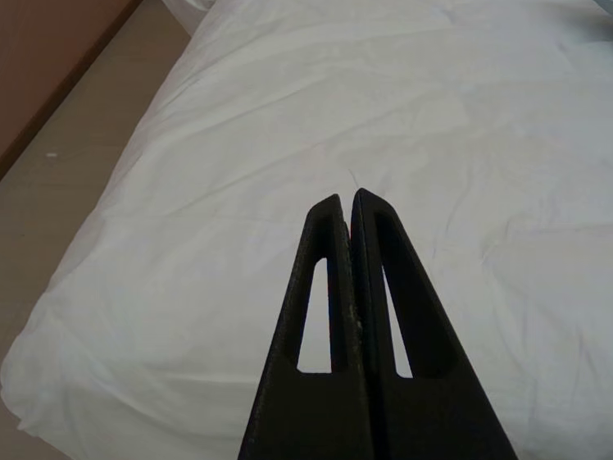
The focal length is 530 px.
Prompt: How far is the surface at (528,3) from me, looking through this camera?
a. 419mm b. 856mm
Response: b.

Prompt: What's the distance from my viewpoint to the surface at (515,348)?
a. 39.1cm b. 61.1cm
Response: a.

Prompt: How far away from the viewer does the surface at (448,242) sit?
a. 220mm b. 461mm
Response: b.

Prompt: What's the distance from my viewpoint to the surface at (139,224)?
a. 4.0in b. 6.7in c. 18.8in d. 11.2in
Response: c.

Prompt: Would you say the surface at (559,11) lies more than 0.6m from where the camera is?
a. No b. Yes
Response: b.

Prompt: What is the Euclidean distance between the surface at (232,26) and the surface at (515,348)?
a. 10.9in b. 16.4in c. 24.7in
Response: c.

